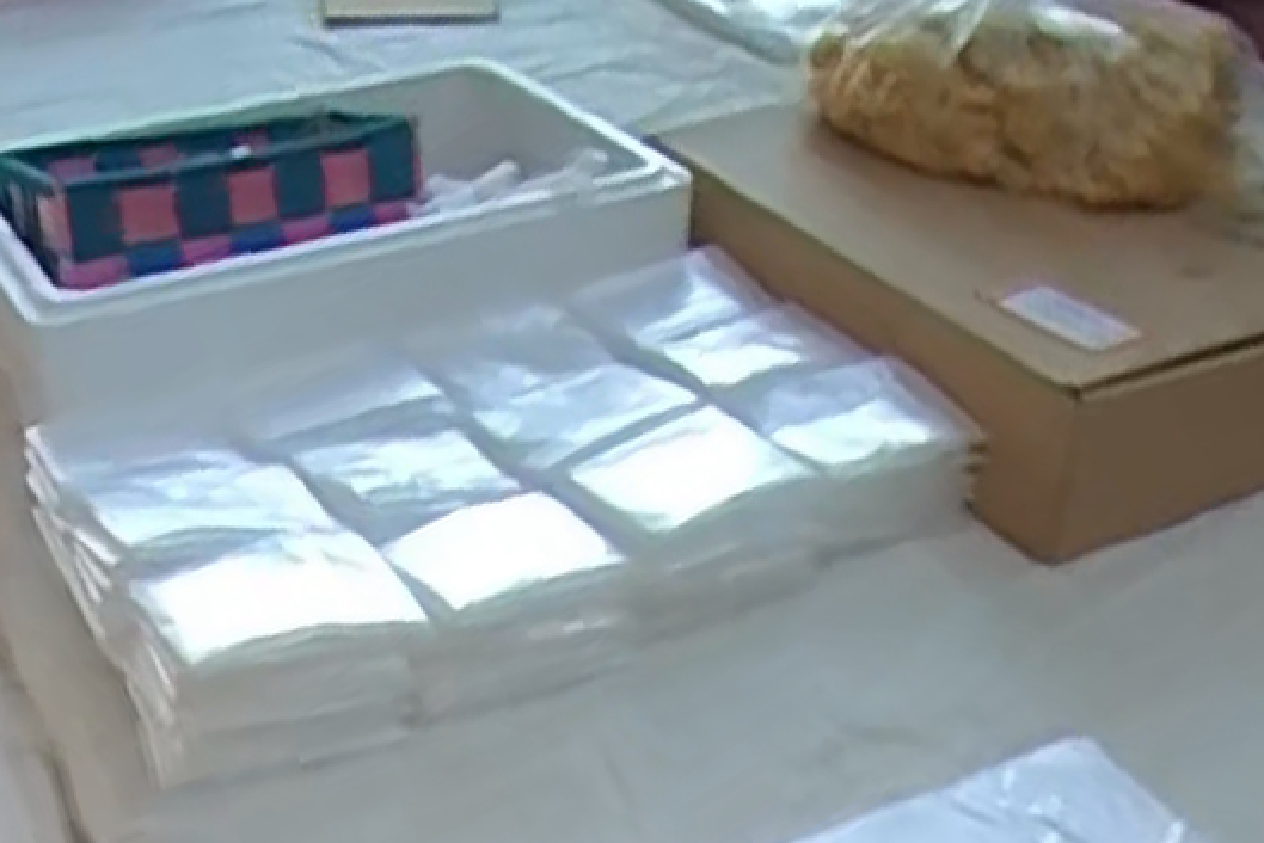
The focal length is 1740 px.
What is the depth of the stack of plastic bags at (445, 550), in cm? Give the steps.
Edges: (85, 624), (946, 395)
Actual size: about 36.6 cm
Apparent size = sqrt((946 - 85)^2 + (624 - 395)^2) = 891 px
Distance from the camera = focal length * actual size / apparent size = 1740 * 36.6 / 891 = 71.5 cm
